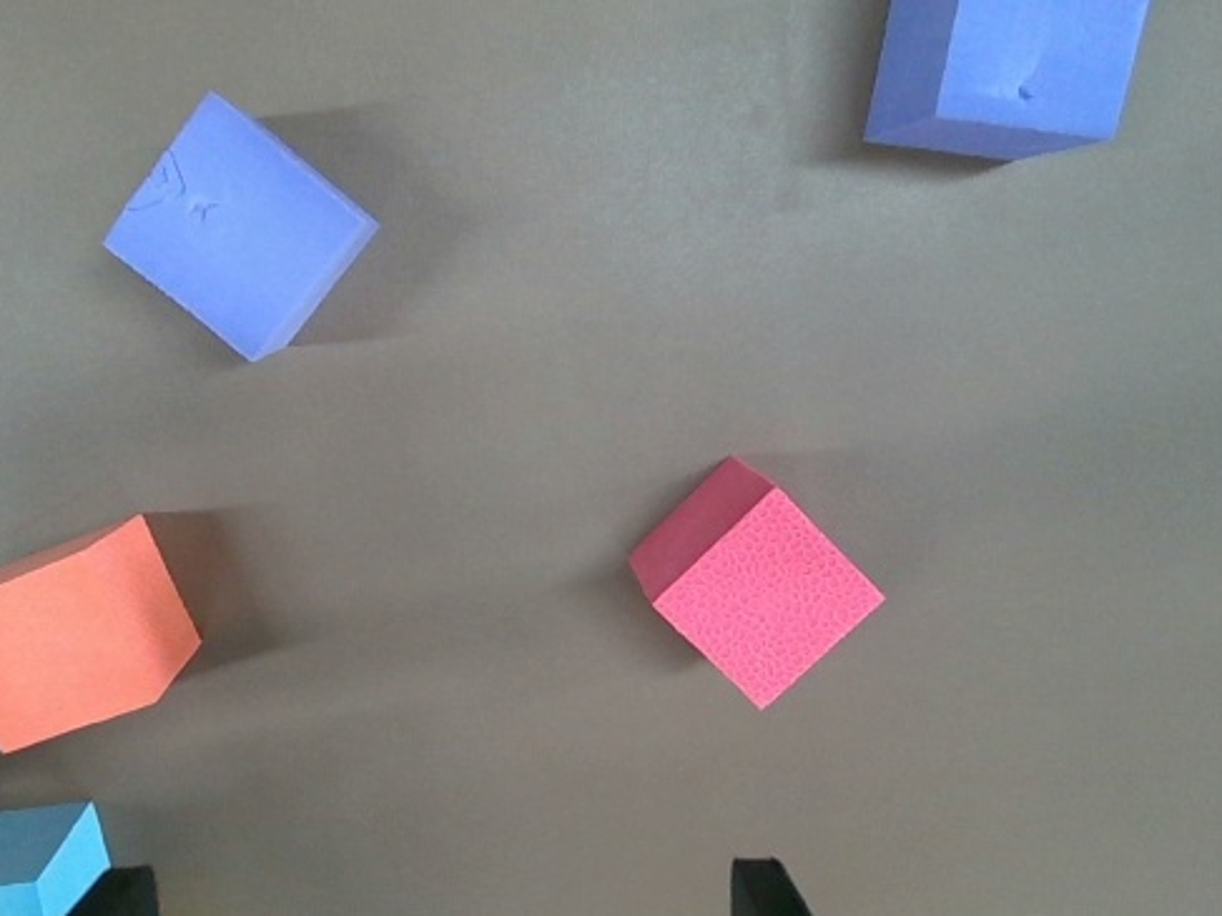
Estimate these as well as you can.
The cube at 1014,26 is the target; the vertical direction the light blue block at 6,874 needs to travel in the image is up.
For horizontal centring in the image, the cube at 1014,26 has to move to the left.
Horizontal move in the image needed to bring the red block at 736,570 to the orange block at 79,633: left.
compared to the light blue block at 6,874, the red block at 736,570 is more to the right in this shot.
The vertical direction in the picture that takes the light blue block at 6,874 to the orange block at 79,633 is up.
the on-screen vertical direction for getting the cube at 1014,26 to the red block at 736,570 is down
